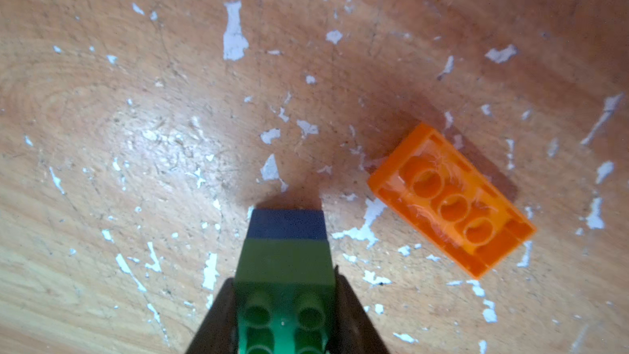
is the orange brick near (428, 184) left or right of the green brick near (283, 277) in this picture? right
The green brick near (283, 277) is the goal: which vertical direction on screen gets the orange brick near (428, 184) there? down
